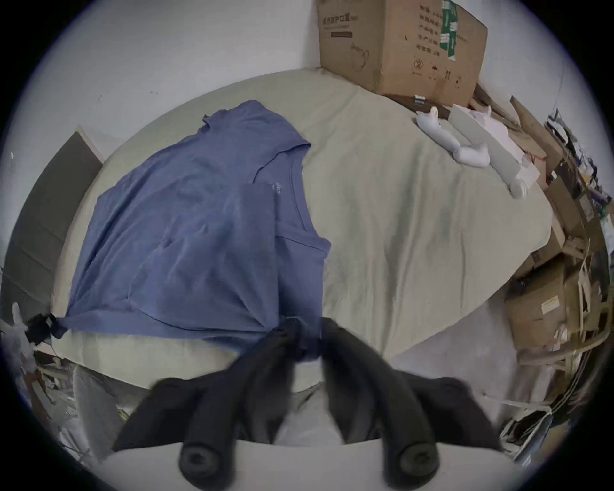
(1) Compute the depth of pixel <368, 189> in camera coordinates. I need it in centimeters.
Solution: 22.9
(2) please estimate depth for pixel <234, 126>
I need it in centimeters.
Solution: 32.5
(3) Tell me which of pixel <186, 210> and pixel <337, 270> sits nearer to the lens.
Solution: pixel <337, 270>
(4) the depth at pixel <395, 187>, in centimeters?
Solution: 23.0
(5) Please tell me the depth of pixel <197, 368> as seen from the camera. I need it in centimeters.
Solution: 14.0
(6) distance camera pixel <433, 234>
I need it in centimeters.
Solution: 19.3
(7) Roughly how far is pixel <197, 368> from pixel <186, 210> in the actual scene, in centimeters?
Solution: 19.8
